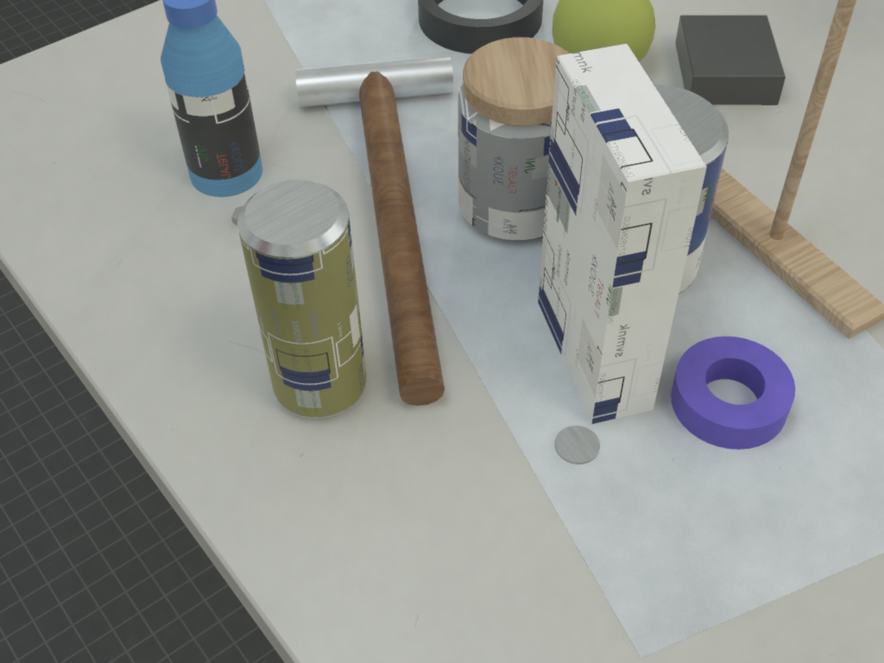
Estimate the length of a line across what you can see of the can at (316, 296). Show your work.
True size ≈ 5.1 cm
Endpoints: (255, 309), (356, 288)
Size in the image = √((356 − 255)² + (309 − 288)²) = 103 px
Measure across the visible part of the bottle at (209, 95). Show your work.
True size ≈ 4.8 cm
Endpoints: (171, 103), (248, 88)
Size in the image = √((248 − 171)² + (103 − 88)²) = 78 px
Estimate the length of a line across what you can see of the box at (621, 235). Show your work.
True size ≈ 19.4 cm
Endpoints: (608, 420), (635, 57)
Size in the image = √((635 − 608)² + (420 − 57)²) = 364 px
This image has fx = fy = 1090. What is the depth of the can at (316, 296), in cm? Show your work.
Depth = focal length × true size / size in the image = 1090 × 5.1 / 103 = 54.0 cm
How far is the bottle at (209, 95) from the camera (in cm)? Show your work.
Depth = focal length × true size / size in the image = 1090 × 4.8 / 78 = 67.1 cm
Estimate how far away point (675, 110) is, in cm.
60.0
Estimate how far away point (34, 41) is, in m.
2.466
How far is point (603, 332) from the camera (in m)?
0.542
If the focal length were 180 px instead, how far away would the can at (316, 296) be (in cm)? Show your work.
Depth = focal length × true size / size in the image = 180 × 5.1 / 103 = 8.9 cm
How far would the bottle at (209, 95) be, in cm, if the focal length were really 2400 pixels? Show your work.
Depth = focal length × true size / size in the image = 2400 × 4.8 / 78 = 147.7 cm
